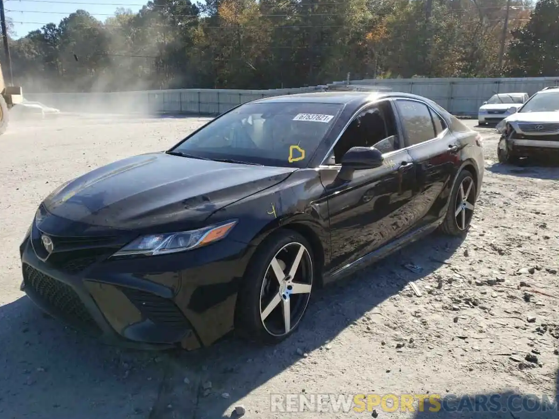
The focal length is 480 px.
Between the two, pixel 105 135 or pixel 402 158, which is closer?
pixel 402 158

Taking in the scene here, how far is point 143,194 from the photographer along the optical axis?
9.81 ft

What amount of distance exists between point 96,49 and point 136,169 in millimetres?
73625

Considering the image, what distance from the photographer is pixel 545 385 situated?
2.84 m

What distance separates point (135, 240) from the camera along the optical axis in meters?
2.64

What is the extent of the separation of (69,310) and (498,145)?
1002 cm

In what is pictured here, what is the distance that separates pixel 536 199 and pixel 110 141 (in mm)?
10093

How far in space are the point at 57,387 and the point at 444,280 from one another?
3.19 metres

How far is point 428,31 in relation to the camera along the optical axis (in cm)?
3836

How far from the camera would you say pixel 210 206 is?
9.28 feet

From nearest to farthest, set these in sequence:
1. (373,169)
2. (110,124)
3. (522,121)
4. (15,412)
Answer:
(15,412), (373,169), (522,121), (110,124)

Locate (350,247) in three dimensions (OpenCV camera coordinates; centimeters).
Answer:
(54, 29, 364)

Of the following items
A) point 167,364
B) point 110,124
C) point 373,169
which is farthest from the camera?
point 110,124

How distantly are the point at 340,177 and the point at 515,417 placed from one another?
72.5 inches

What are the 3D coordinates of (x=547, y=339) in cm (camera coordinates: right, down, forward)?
(186, 90, 334)

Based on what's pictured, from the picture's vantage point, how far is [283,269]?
123 inches

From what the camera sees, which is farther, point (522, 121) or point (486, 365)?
point (522, 121)

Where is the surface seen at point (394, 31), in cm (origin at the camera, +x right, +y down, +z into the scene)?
(1001, -1544, 4139)

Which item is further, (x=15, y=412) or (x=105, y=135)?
(x=105, y=135)

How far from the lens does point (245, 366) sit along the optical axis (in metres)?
2.98

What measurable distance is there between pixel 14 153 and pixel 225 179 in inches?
373

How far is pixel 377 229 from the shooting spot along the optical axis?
12.8ft

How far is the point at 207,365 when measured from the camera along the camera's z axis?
9.79 feet
